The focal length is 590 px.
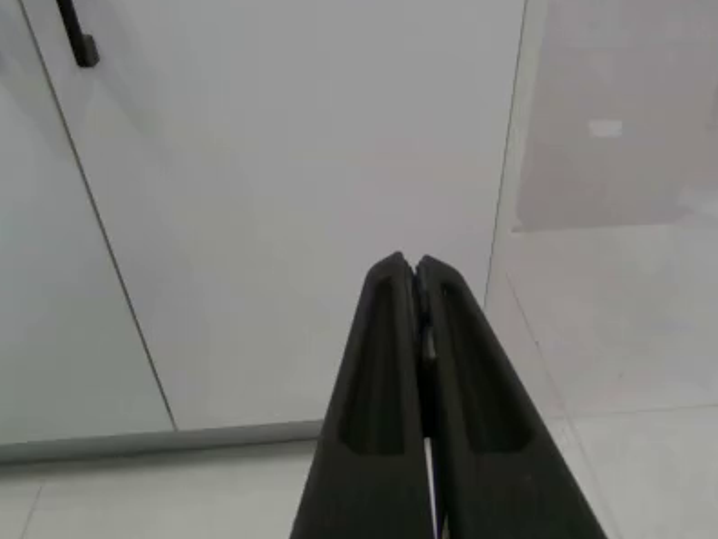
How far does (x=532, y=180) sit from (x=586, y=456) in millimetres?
622

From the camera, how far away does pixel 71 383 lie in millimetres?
698

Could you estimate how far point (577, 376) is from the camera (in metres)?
0.950

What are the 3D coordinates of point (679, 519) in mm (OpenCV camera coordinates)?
(418, 328, 744)

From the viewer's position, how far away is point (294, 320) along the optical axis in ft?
2.170

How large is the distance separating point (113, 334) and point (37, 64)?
0.297 metres

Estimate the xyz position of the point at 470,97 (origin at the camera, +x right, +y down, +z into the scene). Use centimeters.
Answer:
(9.6, -15.0, 51.7)

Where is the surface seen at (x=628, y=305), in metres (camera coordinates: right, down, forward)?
(0.493, 0.068, 1.069)

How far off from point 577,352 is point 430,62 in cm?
66.1

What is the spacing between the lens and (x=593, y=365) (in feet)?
3.176

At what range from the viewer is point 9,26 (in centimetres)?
45.9

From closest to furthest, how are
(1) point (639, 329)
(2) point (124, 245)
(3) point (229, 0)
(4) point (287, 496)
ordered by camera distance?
(3) point (229, 0) < (2) point (124, 245) < (4) point (287, 496) < (1) point (639, 329)

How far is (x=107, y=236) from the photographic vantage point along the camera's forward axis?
0.580 meters

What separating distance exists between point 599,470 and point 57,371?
0.719 meters

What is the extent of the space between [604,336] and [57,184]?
0.871m

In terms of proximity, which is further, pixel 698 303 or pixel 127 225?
pixel 698 303

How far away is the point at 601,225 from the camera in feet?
4.101

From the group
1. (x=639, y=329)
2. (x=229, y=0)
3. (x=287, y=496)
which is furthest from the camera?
(x=639, y=329)

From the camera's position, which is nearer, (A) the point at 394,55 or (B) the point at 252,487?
(A) the point at 394,55

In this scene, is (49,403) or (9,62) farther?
(49,403)

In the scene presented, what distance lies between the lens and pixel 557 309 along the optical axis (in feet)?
3.492

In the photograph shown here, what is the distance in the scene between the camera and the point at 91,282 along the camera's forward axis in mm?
610

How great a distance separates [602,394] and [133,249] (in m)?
0.730
